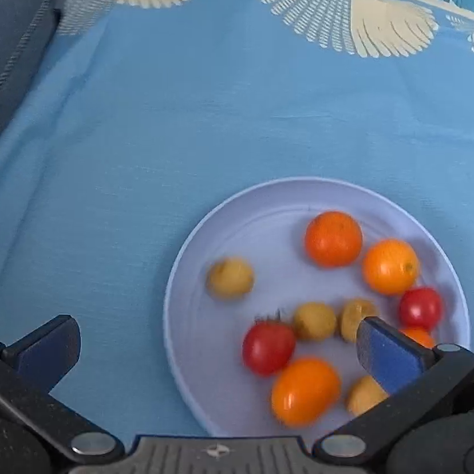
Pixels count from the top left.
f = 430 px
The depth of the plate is 28.1 centimetres.
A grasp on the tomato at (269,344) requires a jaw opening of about 2.8 centimetres.
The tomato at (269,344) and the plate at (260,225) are 8.5 centimetres apart.
